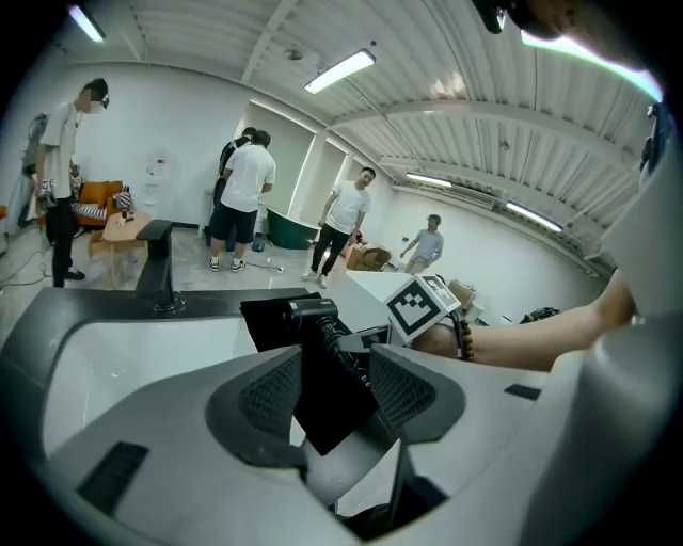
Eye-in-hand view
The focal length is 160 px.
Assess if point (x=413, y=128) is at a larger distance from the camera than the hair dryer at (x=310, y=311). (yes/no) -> yes
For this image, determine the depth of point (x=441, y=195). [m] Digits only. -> 4.01
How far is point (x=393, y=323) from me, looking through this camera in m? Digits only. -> 0.21
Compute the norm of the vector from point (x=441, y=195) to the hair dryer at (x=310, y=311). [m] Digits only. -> 5.26
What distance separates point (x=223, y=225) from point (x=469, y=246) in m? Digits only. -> 5.41
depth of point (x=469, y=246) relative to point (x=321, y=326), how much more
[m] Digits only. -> 3.45
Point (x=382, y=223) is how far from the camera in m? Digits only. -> 5.71
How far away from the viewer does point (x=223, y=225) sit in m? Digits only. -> 1.49
